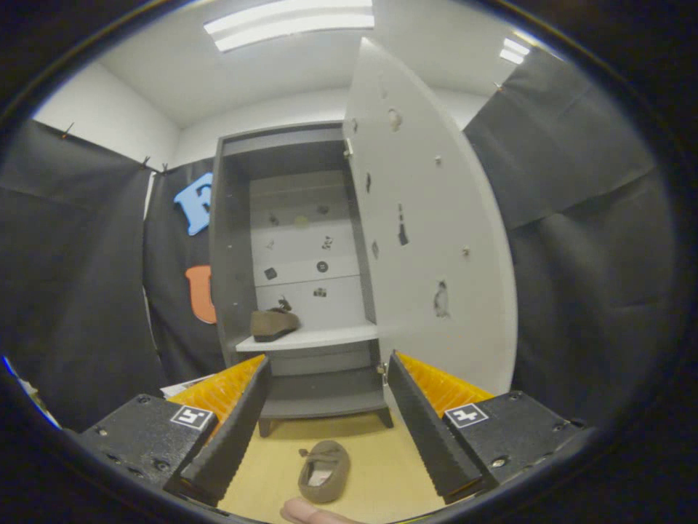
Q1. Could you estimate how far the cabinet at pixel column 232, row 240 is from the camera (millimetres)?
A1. 579 mm.

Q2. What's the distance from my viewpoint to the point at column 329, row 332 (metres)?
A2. 0.582 m.

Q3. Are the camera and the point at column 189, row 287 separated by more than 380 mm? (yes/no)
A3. Yes.

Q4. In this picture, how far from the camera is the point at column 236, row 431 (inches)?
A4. 2.6 in.

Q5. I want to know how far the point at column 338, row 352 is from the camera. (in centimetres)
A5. 68.7 cm.

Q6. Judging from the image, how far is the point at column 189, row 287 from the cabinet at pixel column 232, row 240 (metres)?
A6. 0.523 m.

